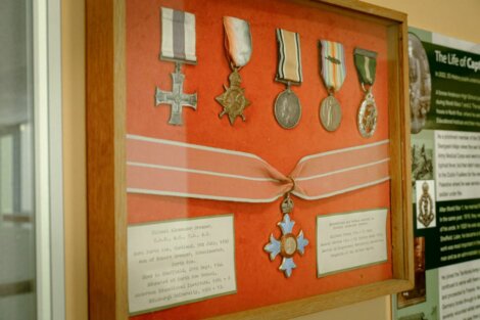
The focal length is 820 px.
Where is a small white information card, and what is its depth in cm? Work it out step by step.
Location: (180, 262)
Edge pixels: (129, 280), (234, 241)
Size in pixels = sqrt((234 - 129)^2 + (280 - 241)^2) = 112 px
Physical size ≈ 10.0 cm
Distance = focal length * physical size / size in pixels = 820 * 10.0 / 112 = 73.2 cm
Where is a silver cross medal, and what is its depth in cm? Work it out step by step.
Location: (176, 97)
Edge pixels: (176, 61), (177, 125)
Size in pixels = sqrt((177 - 176)^2 + (125 - 61)^2) = 64 px
Physical size ≈ 5.7 cm
Distance = focal length * physical size / size in pixels = 820 * 5.7 / 64 = 73.0 cm
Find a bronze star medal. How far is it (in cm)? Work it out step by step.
Location: (236, 63)
Edge pixels: (232, 125), (237, 17)
Size in pixels = sqrt((237 - 232)^2 + (125 - 17)^2) = 108 px
Physical size ≈ 10.3 cm
Distance = focal length * physical size / size in pixels = 820 * 10.3 / 108 = 78.2 cm
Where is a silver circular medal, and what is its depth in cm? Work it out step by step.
Location: (367, 117)
Edge pixels: (366, 137), (369, 91)
Size in pixels = sqrt((369 - 366)^2 + (137 - 91)^2) = 46 px
Physical size ≈ 5.0 cm
Distance = focal length * physical size / size in pixels = 820 * 5.0 / 46 = 89.1 cm
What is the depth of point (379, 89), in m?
0.917
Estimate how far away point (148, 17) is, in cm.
72.3
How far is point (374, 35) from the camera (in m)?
0.913
